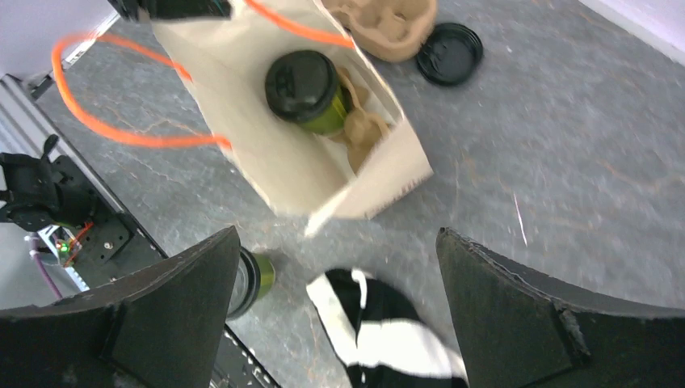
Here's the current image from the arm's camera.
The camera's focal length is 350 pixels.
Relative to the gripper, is the loose black lid on the left? Yes or no?
No

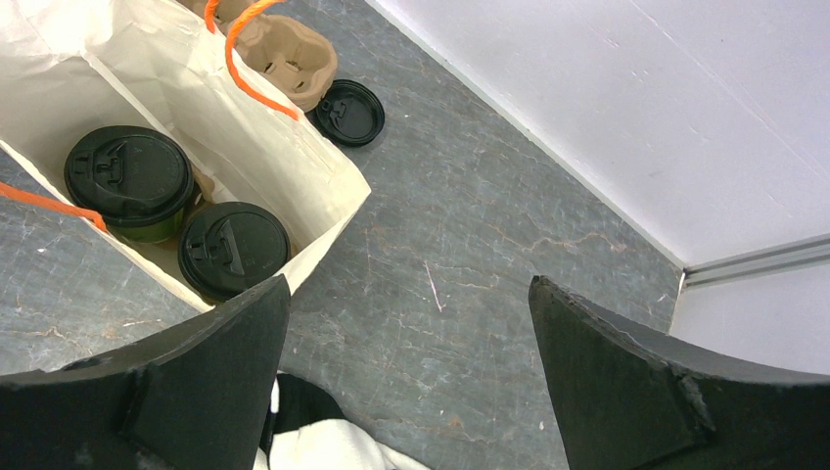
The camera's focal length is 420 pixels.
Relative to the gripper, is the white paper bag at (295,162) on the left? Yes or no?
Yes

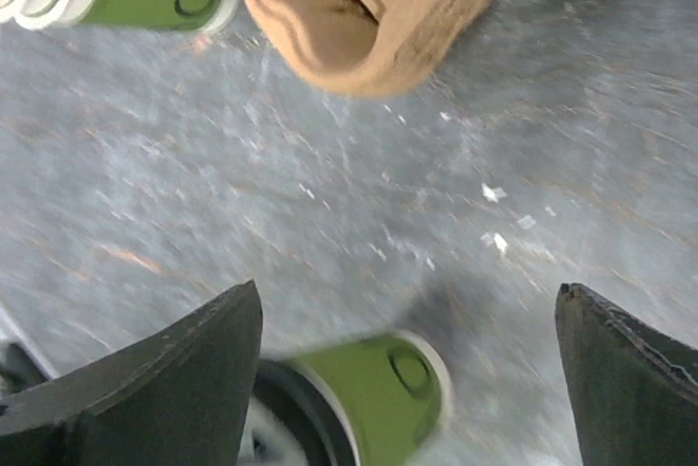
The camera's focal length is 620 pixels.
Relative to the gripper, is the lidded green cup at (375,404) on the left? Yes or no?
Yes

